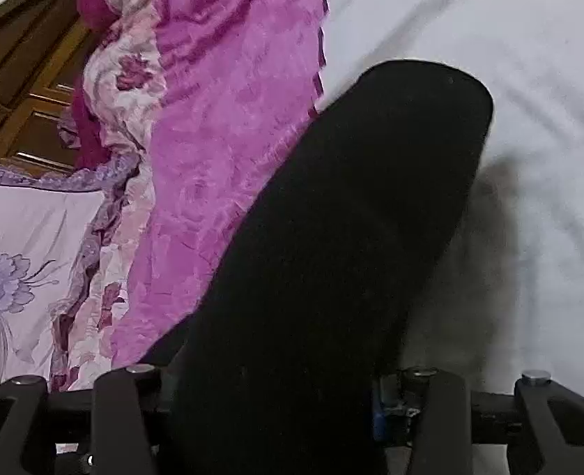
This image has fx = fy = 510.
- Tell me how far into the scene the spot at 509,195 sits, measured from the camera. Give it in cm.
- 24.7 centimeters
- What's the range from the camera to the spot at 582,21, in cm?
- 25.1 centimeters
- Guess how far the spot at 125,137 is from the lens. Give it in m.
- 1.104 meters
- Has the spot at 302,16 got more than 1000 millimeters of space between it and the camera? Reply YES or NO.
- NO
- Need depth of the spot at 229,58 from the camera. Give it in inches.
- 32.9 inches
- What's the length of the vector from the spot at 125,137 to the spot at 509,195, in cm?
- 100.3 centimeters
